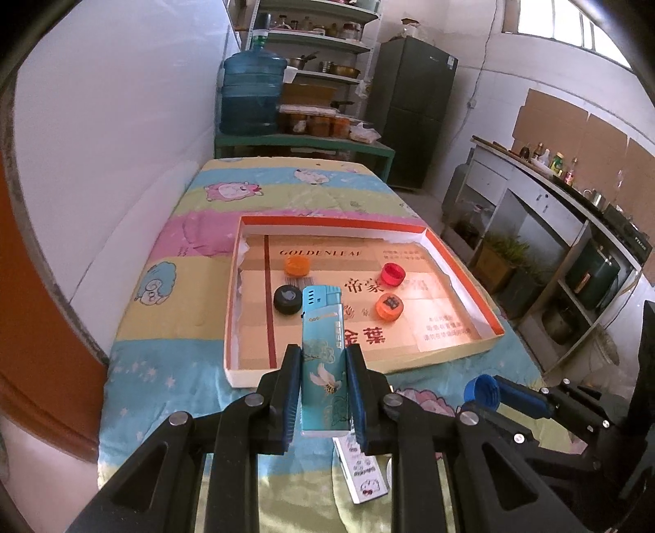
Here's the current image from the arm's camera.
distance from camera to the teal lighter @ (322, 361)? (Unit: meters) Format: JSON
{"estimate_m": 0.118}

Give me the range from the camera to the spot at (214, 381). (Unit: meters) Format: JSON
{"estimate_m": 0.185}

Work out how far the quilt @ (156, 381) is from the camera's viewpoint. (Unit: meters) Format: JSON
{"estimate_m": 0.170}

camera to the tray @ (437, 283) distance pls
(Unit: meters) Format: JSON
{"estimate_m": 0.329}

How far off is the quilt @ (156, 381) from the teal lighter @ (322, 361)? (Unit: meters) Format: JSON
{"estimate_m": 0.160}

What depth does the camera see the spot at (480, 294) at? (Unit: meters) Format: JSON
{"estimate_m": 0.285}

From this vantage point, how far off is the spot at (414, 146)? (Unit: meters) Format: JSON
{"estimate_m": 1.904}

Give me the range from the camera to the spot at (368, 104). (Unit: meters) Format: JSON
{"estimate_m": 1.767}

